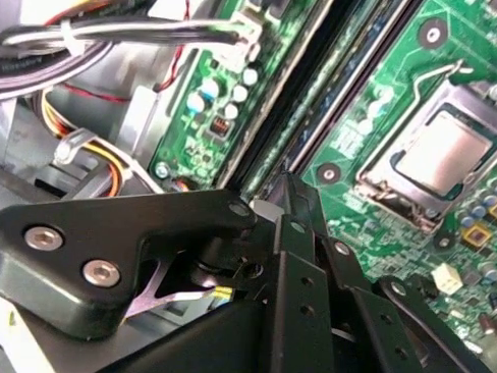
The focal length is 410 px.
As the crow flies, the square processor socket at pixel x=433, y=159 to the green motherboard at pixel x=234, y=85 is 0.097 meters.
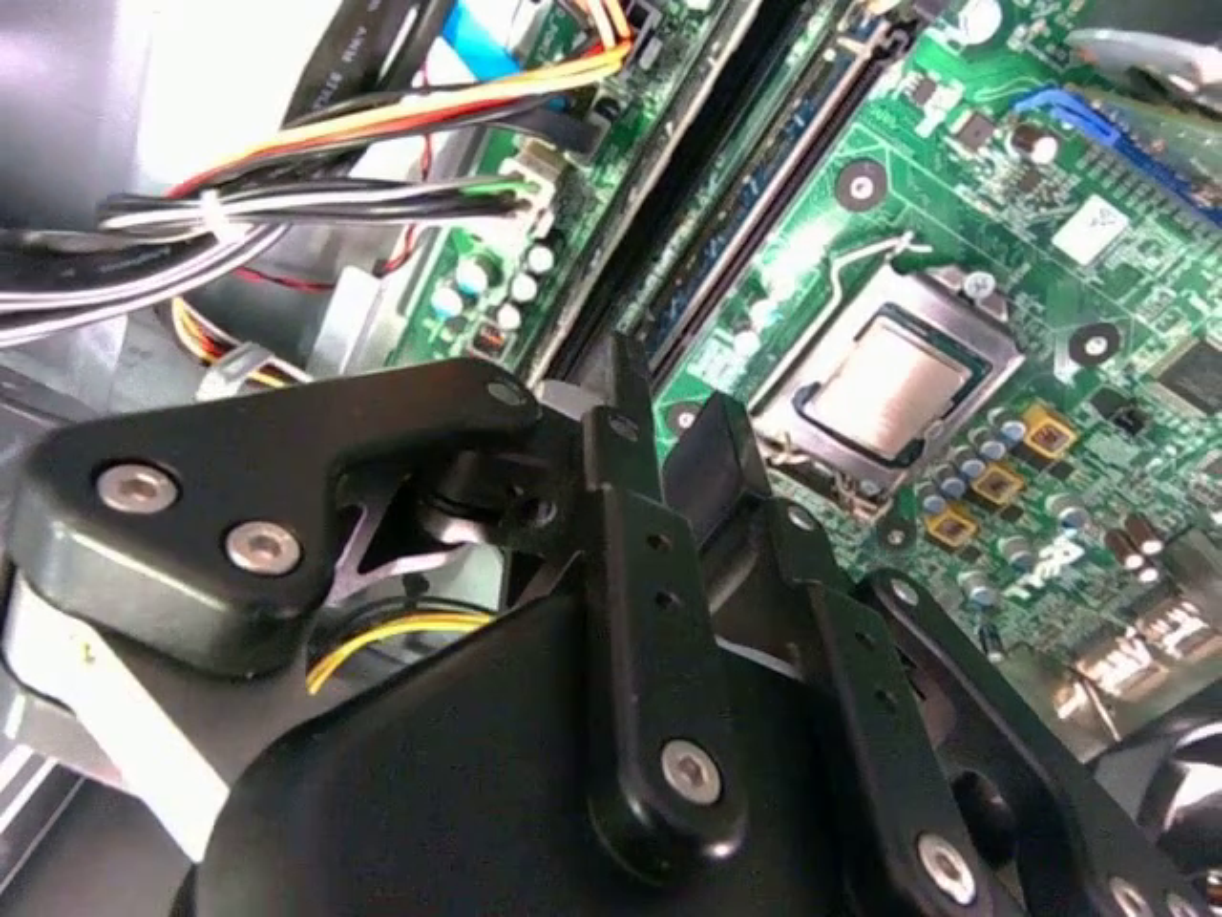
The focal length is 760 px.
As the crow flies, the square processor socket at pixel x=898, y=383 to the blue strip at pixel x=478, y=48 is 0.128 meters.
